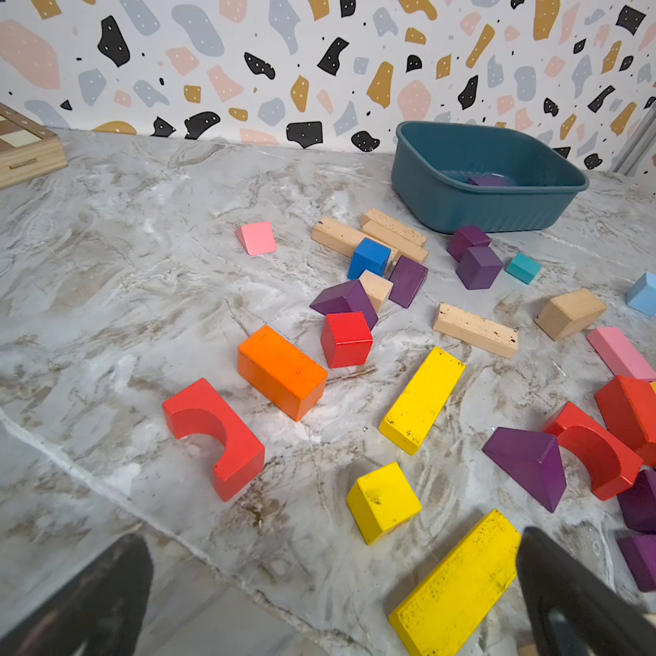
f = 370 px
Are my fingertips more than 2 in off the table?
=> Yes.
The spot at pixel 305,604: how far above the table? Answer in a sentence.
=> Measured up from the table, the spot at pixel 305,604 is at 0.0 in.
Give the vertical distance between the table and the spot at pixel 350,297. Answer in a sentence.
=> Measured up from the table, the spot at pixel 350,297 is at 0.8 in.
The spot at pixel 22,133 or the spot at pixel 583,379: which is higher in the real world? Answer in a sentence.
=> The one that's higher is the spot at pixel 22,133.
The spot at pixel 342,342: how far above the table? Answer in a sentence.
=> Measured up from the table, the spot at pixel 342,342 is at 1.0 in.
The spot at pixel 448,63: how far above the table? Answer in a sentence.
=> The spot at pixel 448,63 is 4.0 in above the table.
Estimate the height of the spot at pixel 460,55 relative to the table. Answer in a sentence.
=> Relative to the table, the height of the spot at pixel 460,55 is 4.4 in.
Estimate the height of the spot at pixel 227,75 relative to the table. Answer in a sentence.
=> The spot at pixel 227,75 is 1.9 in above the table.
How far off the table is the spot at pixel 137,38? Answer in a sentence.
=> The spot at pixel 137,38 is 2.8 in above the table.
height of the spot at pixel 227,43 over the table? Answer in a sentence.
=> Relative to the table, the height of the spot at pixel 227,43 is 3.2 in.
